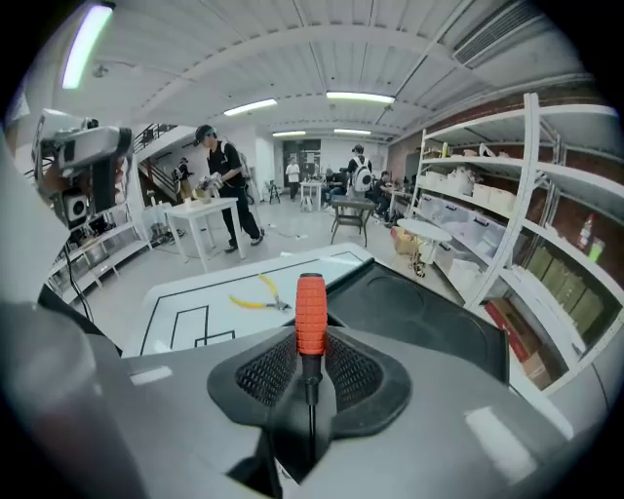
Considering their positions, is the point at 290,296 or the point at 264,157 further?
the point at 264,157

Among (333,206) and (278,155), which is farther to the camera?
(278,155)

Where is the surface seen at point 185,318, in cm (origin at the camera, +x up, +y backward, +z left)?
(-12.3, -21.6, 23.9)

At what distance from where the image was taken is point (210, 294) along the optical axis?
0.886 feet

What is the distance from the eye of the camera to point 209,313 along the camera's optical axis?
0.232 metres

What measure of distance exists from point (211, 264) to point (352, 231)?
2.424 meters

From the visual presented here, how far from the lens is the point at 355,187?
8.124 feet

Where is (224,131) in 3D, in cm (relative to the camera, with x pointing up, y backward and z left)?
(422.7, -377.1, 298.7)

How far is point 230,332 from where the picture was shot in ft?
0.676

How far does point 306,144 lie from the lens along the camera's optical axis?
17.556ft

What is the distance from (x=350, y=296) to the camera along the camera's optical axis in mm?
182

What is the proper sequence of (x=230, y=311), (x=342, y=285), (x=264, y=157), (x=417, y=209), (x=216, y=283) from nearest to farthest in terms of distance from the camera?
(x=342, y=285) < (x=230, y=311) < (x=216, y=283) < (x=417, y=209) < (x=264, y=157)

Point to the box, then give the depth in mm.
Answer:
[429, 312], 153 mm

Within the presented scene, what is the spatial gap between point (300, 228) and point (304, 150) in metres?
4.660

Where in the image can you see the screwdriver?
(310, 312)

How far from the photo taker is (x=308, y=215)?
141.59 inches

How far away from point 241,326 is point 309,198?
3.997 m

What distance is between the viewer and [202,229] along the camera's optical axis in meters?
2.716

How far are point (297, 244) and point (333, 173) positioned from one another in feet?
10.177

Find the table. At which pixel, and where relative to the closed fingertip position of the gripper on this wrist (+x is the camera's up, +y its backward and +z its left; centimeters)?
[186,292], offset (-3.6, -16.2, 27.4)
